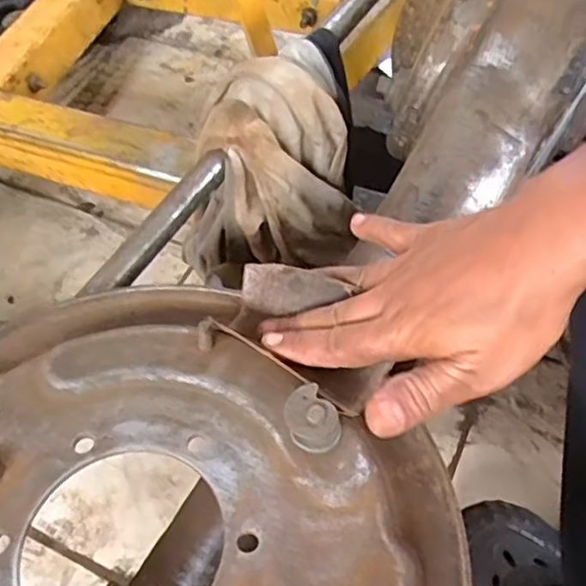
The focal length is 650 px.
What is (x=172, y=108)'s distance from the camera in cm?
104.8

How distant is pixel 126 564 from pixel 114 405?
37.5 centimetres

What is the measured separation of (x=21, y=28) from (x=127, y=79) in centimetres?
20.4

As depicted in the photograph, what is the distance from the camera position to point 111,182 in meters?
0.778

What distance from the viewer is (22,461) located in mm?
323

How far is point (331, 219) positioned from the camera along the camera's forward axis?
1.759 ft

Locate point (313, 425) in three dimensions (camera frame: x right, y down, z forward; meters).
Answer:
(0.010, 0.064, 0.313)

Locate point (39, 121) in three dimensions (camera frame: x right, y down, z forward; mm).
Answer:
(-308, -208, 793)

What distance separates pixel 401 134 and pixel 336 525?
0.341 meters

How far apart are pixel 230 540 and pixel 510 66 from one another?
35.7cm

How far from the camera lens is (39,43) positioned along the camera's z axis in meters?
0.910

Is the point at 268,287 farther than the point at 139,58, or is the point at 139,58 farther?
the point at 139,58

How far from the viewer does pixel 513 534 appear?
57.8cm

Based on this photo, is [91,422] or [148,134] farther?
[148,134]

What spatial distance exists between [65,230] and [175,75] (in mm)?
352

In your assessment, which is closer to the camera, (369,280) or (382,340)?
(382,340)

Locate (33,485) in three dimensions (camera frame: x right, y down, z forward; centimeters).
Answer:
(-12.5, 9.2, 31.4)

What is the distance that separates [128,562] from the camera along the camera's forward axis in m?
0.646

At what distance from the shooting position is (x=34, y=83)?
2.921 ft

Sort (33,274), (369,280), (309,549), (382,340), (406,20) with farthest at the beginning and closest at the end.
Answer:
(33,274) → (406,20) → (369,280) → (382,340) → (309,549)

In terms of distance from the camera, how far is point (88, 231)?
35.72 inches

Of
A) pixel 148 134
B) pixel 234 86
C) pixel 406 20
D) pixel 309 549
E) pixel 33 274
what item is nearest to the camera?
pixel 309 549

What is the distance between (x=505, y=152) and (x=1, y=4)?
1.046 m
